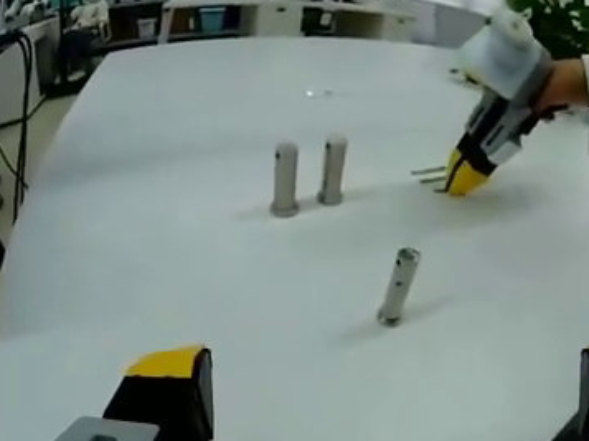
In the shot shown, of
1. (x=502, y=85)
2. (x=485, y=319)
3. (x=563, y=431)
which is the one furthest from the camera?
(x=502, y=85)

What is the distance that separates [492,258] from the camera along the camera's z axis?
11.06 inches

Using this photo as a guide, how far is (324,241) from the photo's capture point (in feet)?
0.975

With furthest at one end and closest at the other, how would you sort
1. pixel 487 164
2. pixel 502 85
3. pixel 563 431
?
pixel 487 164, pixel 502 85, pixel 563 431

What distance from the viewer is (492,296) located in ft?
0.811

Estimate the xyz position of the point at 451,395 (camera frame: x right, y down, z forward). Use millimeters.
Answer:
(91, 113, 185)

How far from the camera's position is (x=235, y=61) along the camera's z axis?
2.478 ft

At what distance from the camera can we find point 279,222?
12.48 inches

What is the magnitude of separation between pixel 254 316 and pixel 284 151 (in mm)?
134

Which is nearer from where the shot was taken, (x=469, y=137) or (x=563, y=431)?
(x=563, y=431)

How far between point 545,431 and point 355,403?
0.127m

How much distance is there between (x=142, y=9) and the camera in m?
3.972

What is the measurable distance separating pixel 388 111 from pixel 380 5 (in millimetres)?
3465

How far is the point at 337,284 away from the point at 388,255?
0.057 metres

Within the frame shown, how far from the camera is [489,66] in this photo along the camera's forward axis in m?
0.245

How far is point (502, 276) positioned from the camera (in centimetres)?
26.3

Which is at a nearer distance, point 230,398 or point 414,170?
point 230,398

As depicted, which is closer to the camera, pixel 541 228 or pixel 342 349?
pixel 342 349

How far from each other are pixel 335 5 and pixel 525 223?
319.3 cm

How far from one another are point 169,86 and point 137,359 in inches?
21.12

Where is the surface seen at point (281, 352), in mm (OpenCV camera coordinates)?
(-12, 84, 216)

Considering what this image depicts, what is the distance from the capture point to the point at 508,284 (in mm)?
256

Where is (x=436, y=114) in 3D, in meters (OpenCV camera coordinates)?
(0.247, -0.190, 0.566)
